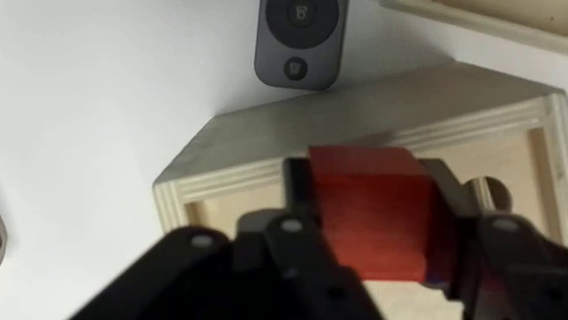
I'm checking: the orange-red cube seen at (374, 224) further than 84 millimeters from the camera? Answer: yep
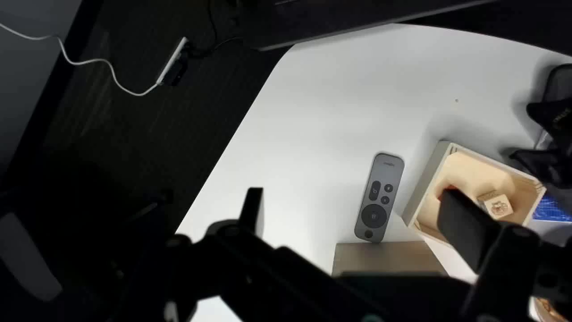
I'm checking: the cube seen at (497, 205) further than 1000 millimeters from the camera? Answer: nope
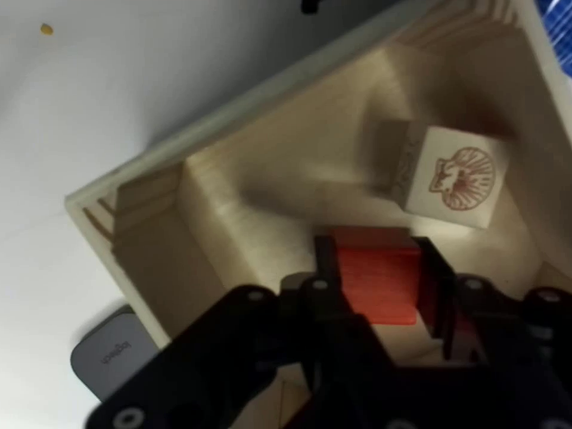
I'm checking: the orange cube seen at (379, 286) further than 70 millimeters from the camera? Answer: yep
